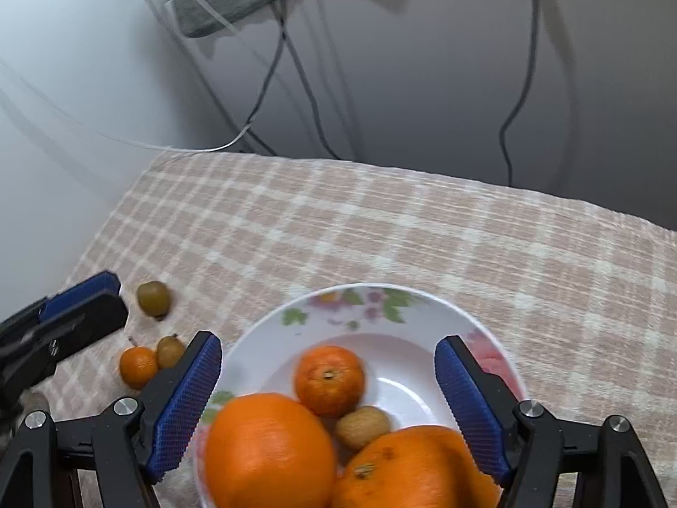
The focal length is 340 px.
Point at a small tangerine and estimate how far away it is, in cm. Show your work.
Pixel: (330, 380)
Edge pixels: (292, 381), (365, 381)
Size in pixels = 365 - 292 = 73 px
True size ≈ 3.7 cm
Depth = focal length × true size / size in pixels = 340 × 3.7 / 73 = 17.2 cm
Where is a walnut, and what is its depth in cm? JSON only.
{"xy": [361, 427], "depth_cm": 14.8}
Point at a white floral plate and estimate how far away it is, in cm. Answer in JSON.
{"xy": [411, 319], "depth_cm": 17.3}
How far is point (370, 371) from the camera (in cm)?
18.3
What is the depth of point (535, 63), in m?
0.246
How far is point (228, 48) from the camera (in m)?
0.422
